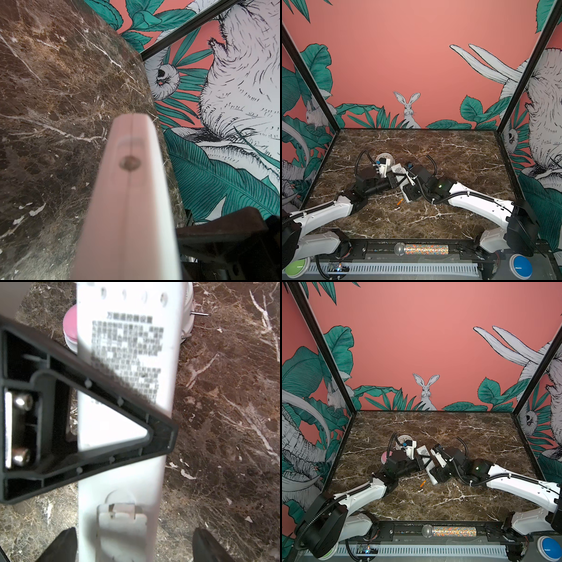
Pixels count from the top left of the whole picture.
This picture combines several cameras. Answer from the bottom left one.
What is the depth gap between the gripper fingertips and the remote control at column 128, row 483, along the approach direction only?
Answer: 17 mm.
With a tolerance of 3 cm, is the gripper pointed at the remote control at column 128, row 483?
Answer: Yep.
